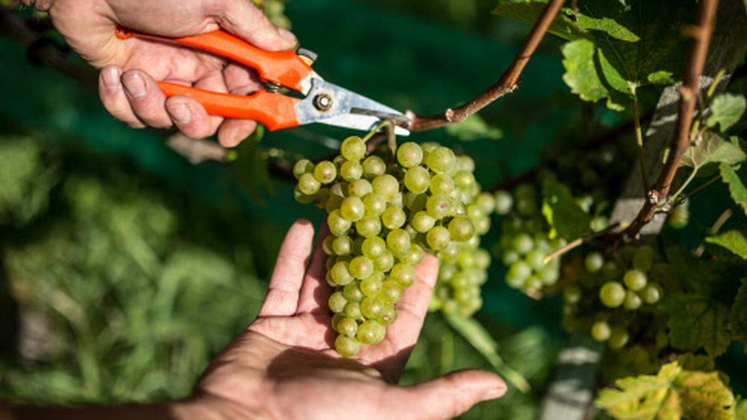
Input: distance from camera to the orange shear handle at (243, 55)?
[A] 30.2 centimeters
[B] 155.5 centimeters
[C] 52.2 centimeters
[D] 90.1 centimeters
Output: [C]
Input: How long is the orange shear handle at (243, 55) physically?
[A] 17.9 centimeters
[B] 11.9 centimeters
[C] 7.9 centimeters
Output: [B]
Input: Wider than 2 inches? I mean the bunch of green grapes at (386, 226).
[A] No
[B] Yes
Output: [B]
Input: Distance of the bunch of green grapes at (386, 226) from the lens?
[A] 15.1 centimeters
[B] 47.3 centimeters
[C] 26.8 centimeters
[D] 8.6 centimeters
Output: [B]
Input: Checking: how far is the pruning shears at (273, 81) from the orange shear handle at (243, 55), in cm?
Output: 2.4 centimeters.
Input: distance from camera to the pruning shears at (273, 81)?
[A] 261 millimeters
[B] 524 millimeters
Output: [B]
